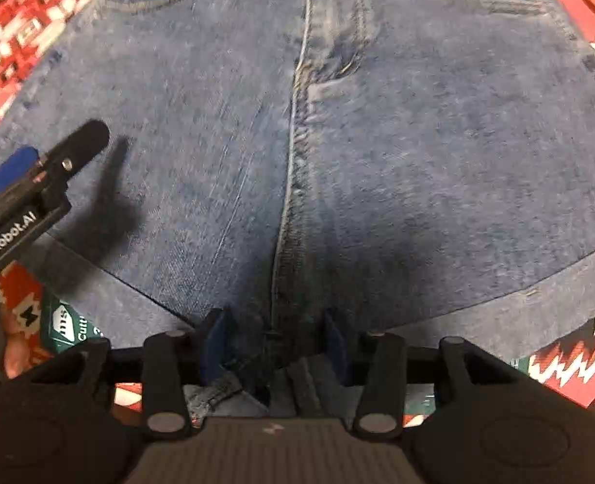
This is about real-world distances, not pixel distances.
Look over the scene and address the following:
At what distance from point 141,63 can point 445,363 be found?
0.25 metres

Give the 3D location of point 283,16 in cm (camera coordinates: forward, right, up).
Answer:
(20.0, -0.7, 14.5)

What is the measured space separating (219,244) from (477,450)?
162 mm

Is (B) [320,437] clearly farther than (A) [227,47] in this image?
No

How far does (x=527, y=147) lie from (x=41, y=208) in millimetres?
261

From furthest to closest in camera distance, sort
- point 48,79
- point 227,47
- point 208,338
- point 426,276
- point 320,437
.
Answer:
point 48,79 → point 227,47 → point 426,276 → point 208,338 → point 320,437

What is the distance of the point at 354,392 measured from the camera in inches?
6.45

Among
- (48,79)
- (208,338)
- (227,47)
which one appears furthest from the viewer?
(48,79)

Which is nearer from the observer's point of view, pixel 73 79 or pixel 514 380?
pixel 514 380

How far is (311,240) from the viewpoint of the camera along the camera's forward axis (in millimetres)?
180

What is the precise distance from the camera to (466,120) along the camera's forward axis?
181 mm

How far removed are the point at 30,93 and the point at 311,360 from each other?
0.987ft

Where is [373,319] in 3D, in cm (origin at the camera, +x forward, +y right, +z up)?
(17.3, 3.8, -3.8)

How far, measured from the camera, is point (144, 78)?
20.8cm

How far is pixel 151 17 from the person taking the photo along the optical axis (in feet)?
0.70

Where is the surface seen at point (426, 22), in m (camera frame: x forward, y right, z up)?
(0.189, 0.086, 0.138)

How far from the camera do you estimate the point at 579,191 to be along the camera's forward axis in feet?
0.56

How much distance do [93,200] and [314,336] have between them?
158 millimetres

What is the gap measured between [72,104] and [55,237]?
0.331ft

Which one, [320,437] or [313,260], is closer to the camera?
[320,437]

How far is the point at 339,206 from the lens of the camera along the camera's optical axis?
0.18 meters

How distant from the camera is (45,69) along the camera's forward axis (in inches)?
8.85

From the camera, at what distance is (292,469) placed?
4.7 cm
